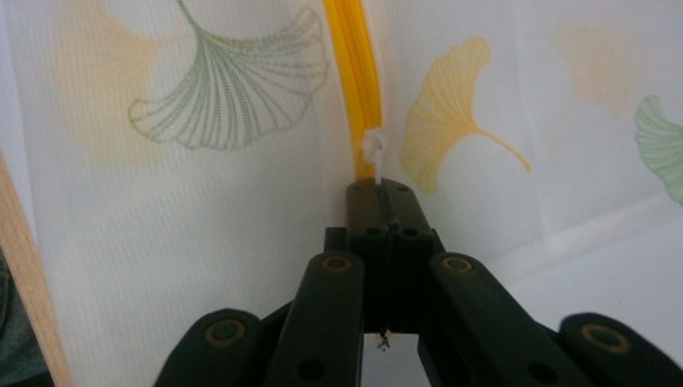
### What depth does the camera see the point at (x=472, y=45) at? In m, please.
0.146m

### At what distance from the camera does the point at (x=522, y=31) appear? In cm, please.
15.3cm

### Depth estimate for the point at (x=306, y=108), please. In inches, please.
4.7in

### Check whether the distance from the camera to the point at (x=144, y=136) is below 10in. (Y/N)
Y

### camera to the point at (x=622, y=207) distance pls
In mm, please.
169mm

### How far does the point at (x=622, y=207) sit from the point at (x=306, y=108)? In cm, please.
16.1cm

